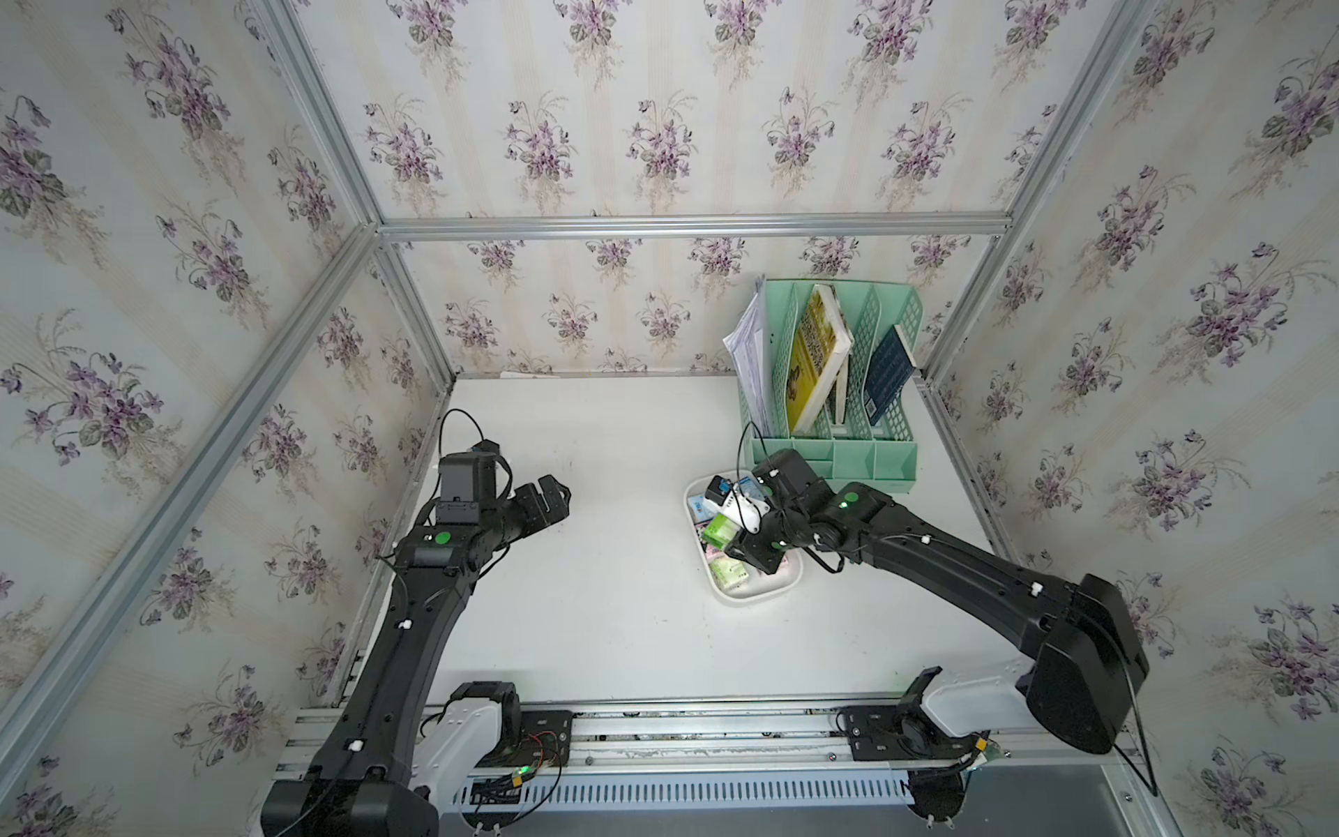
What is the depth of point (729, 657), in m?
0.831
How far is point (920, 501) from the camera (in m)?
1.015
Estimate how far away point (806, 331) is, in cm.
103.9
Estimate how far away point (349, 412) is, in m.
0.921
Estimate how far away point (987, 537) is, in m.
0.979
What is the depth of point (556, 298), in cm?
111.7
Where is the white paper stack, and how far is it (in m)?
(747, 341), 0.879 m
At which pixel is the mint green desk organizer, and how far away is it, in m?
(846, 436), 1.122 m
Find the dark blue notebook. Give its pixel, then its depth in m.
(891, 366), 1.061 m
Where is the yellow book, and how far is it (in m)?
(823, 340), 0.961 m
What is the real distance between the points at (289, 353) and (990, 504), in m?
1.281
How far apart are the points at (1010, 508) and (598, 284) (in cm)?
95.6
